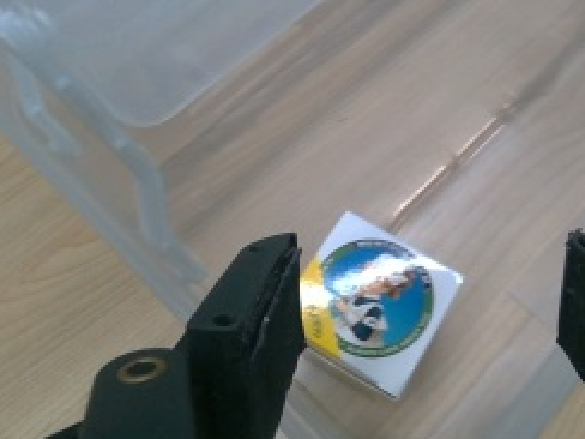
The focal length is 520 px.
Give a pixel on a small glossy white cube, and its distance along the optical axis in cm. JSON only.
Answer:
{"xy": [382, 303], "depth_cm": 15.5}

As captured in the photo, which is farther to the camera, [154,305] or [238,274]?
[154,305]

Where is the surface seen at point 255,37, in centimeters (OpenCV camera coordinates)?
(-1.8, -9.6, 28.5)

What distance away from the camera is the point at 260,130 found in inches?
10.29

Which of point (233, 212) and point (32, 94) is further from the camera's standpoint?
point (32, 94)

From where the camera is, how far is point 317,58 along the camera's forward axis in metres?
0.28

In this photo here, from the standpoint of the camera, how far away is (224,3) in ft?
0.97

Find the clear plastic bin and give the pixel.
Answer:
[70, 145]

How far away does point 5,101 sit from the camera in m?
0.28

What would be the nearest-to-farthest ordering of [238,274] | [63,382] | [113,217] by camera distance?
[238,274]
[63,382]
[113,217]

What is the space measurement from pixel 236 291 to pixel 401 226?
0.16 metres

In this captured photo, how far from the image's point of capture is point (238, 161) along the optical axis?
0.839 feet

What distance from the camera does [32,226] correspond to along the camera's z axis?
9.94 inches

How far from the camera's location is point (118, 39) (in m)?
0.29

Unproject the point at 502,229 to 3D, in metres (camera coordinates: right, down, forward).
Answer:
(0.097, 0.004, 0.228)

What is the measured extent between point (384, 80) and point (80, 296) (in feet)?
0.57

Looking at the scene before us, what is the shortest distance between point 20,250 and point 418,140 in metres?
0.19

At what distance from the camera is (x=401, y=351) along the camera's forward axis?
0.15 metres

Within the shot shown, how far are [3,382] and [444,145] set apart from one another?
217 mm
